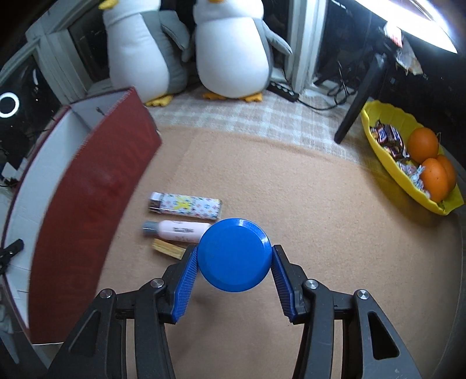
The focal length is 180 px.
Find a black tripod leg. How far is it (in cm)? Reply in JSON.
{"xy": [351, 115], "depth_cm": 18.8}
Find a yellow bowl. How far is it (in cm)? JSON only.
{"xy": [374, 111], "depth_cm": 20.5}
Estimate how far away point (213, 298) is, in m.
0.15
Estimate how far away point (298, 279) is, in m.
0.08
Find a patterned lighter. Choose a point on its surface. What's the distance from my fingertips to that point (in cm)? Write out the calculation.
Where the fingertips would meet: pixel (235, 252), depth ≈ 12.9 cm
Patterned lighter: pixel (207, 208), depth ≈ 18.1 cm
Forward = object depth − fingertip depth = 18.1 − 12.9 = 5.2 cm
Right of the fingertips ≈ -2.8 cm
Down from the fingertips ≈ -3.0 cm
Total distance = √(forward² + right² + down²) = √(5.2² + (-2.8)² + (-3.0)²) = 6.6 cm
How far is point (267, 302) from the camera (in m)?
0.15
